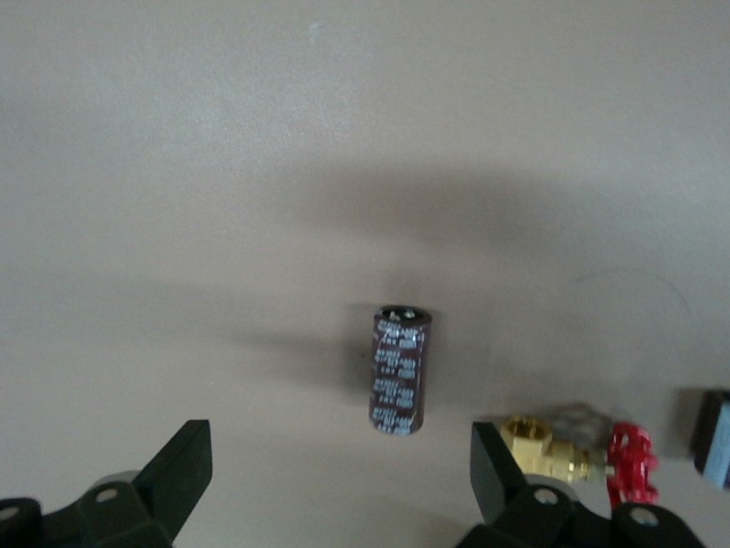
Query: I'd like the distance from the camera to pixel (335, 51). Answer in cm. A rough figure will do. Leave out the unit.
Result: 21
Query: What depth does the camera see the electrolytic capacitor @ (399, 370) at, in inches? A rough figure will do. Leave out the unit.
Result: 9
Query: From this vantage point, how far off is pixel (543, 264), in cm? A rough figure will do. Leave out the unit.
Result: 23
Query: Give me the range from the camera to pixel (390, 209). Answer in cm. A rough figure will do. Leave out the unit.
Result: 23
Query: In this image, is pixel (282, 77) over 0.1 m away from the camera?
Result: Yes.
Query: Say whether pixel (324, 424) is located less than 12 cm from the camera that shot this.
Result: No.
